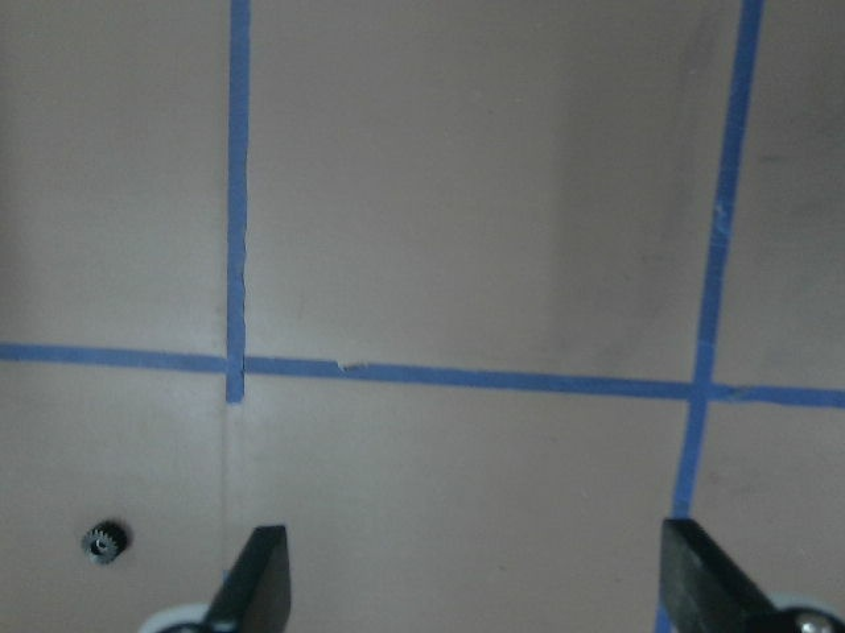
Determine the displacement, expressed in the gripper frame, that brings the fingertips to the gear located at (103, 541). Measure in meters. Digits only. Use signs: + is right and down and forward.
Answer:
-0.192, +0.088, +0.173
